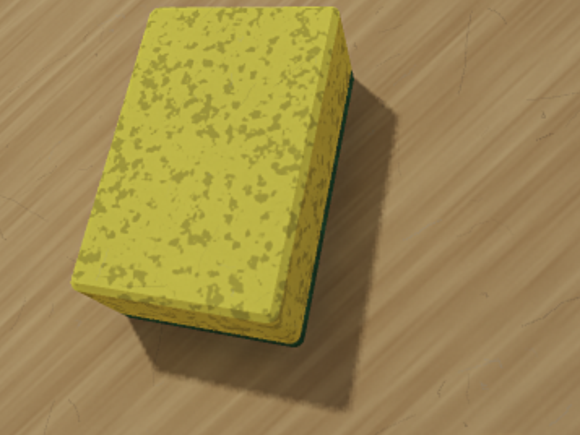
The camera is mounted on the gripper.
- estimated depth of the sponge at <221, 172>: 7.7 in
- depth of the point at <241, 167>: 7.7 in
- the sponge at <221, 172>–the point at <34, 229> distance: 3.9 in
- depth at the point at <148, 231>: 7.7 in
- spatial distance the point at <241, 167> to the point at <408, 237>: 2.4 in
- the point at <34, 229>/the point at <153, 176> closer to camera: The point at <153, 176>
